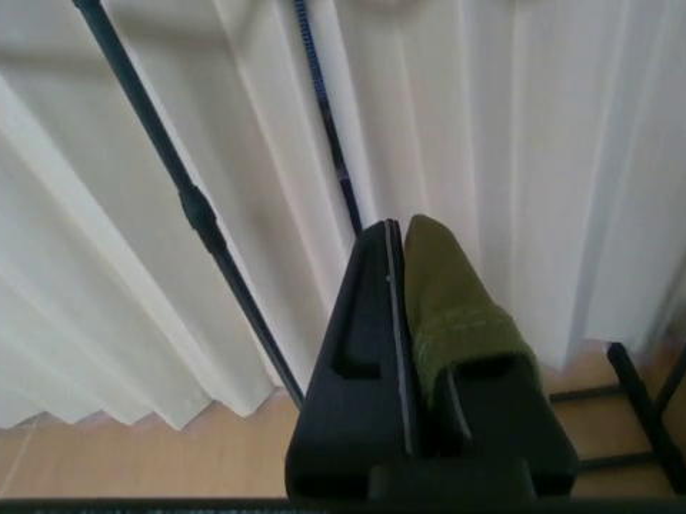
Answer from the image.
**Question:** What's the camera depth reading for pixel <648, 467>? In metres, please.
**Answer:** 0.991 m

**Question:** Is pixel <220, 309> farther from the camera than pixel <255, 167>, or is it the other way around?
**Answer:** pixel <220, 309>

**Question:** Pick the nearer of pixel <69, 363> and pixel <36, 257>.
**Answer:** pixel <36, 257>

**Question:** In the actual world, pixel <553, 311> is how far from pixel <220, 309>? In metres, please.
**Answer:** 0.742 m

**Question:** From where the camera stands, is pixel <325, 213> or pixel <553, 311> closer?
**Answer:** pixel <325, 213>

**Question:** what is distance between pixel <36, 257> and pixel <69, 363>
In metres, please.
**Answer:** 0.398 m

**Question:** What's the spatial distance between pixel <325, 213> and pixel <648, 467>? In metres, please.
**Answer:** 0.913 m

